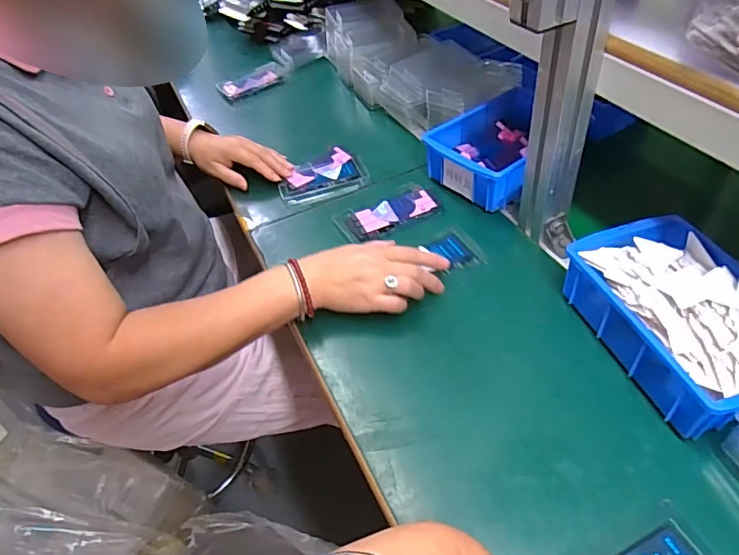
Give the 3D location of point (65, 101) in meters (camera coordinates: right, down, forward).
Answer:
(-0.301, -0.174, 0.508)

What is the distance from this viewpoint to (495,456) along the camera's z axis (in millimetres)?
439

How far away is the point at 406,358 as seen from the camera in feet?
1.72

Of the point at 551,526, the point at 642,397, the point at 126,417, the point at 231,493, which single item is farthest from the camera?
the point at 231,493

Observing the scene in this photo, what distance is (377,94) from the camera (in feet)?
2.75

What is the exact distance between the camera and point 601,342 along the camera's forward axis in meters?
0.50

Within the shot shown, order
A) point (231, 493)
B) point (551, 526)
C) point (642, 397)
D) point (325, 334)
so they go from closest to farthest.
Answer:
point (551, 526), point (642, 397), point (325, 334), point (231, 493)

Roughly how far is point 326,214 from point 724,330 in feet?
1.48

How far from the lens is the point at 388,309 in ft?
1.74

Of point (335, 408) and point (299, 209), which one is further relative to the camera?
point (299, 209)

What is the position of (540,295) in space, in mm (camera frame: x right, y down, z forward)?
(184, 19, 553)

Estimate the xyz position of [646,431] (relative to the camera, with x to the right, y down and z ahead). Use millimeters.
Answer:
(238, 132, 440)

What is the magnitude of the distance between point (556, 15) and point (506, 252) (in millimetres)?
259

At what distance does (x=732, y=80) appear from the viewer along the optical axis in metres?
0.38

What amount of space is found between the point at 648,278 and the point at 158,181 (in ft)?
1.72

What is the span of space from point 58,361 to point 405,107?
1.846ft

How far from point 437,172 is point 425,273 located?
196 mm

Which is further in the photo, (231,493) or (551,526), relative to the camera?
(231,493)

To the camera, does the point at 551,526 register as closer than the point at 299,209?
Yes

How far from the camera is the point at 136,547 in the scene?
2.453 ft

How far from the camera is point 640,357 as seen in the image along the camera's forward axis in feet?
1.47

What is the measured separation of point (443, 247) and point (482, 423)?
0.22 m

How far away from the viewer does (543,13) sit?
41.8 centimetres
